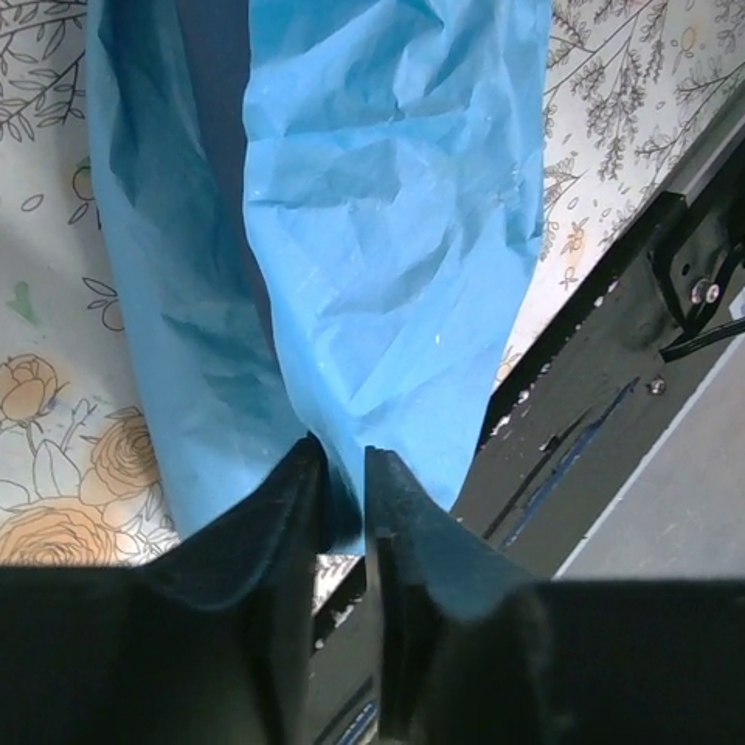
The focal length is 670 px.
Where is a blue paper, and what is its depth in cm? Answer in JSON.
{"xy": [391, 101], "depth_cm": 14.3}
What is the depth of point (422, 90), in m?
0.142
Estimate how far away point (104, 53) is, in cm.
14.3
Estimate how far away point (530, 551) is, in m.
0.350
